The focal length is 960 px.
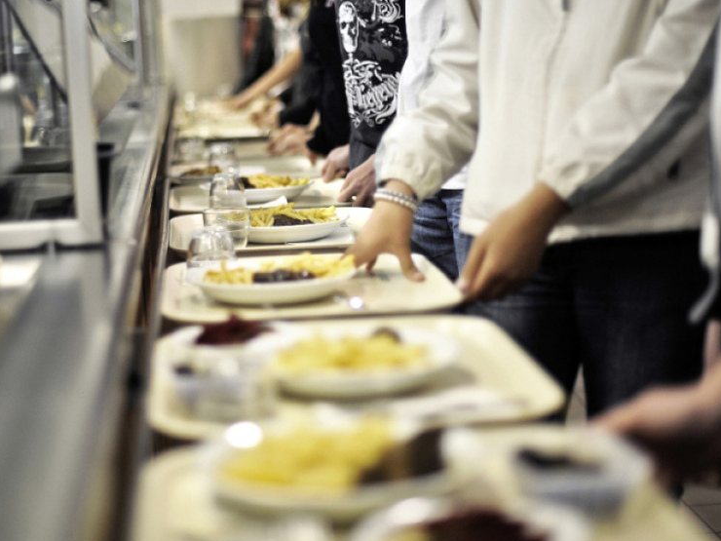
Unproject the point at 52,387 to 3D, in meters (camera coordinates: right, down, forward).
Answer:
(-0.30, 0.11, 0.90)

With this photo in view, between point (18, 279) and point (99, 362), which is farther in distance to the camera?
point (18, 279)

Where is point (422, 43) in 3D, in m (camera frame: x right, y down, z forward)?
(0.15, -0.55, 2.34)

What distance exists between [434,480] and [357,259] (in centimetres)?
87

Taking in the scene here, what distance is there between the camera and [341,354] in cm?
108

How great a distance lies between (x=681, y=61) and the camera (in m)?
1.42

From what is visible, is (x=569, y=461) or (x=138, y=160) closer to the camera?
(x=569, y=461)

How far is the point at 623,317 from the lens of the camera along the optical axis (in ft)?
4.94

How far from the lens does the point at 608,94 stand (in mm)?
1423

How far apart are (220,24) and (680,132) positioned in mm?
8775

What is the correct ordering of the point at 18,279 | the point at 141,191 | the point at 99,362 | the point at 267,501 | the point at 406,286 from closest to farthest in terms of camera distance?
the point at 267,501 < the point at 99,362 < the point at 18,279 < the point at 406,286 < the point at 141,191

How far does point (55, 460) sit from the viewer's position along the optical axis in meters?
0.76

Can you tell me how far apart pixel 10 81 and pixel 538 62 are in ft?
2.77

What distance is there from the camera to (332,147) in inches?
139

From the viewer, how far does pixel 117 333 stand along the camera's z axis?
1066mm

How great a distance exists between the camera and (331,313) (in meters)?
1.44

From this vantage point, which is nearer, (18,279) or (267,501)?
(267,501)

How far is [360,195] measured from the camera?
2582 mm

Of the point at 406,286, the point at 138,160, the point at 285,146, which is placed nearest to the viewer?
the point at 406,286

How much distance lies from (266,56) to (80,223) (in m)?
6.22

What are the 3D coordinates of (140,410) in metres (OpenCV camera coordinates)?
(-0.26, 0.16, 1.11)

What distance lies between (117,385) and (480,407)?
38 centimetres

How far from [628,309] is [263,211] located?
0.92m
